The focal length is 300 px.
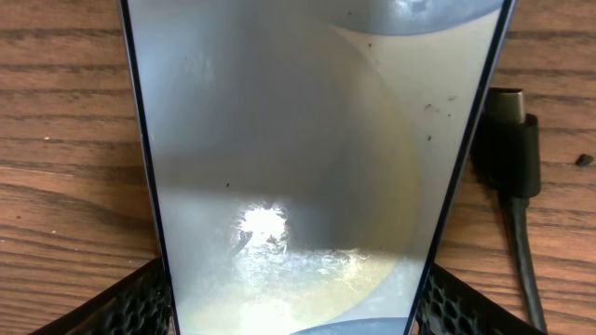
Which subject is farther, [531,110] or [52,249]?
[52,249]

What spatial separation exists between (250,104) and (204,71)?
12 millimetres

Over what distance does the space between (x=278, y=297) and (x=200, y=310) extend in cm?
2.6

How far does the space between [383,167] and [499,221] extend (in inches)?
1.77

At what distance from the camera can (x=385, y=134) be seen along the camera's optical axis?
0.067 meters

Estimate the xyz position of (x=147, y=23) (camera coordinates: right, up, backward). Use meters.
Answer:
(-0.031, 0.029, -0.061)

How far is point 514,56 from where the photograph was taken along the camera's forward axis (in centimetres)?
6.9

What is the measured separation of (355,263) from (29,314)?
11.8 centimetres

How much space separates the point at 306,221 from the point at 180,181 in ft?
0.109

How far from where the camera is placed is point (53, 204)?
8.8 cm

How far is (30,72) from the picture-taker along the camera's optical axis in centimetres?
7.2

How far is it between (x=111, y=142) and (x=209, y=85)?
3.6 cm

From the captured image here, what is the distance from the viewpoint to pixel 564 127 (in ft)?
0.248

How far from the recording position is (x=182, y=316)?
3.76 inches

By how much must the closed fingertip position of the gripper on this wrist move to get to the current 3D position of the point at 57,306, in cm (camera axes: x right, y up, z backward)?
(-8.4, -1.5, -1.0)

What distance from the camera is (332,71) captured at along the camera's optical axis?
0.202 feet

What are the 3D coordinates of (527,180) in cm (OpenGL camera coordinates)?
(5.3, -0.3, -7.0)

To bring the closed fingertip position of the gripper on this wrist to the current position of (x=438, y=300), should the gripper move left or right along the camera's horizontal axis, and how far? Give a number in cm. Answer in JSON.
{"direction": "right", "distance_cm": 3.8}

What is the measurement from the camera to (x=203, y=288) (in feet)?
0.293

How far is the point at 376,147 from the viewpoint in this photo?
69mm

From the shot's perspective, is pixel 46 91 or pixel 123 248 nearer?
pixel 46 91

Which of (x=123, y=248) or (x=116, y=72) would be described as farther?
(x=123, y=248)

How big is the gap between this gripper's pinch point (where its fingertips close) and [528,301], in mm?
78

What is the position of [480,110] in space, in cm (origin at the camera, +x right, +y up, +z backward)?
(4.0, 1.3, -6.6)
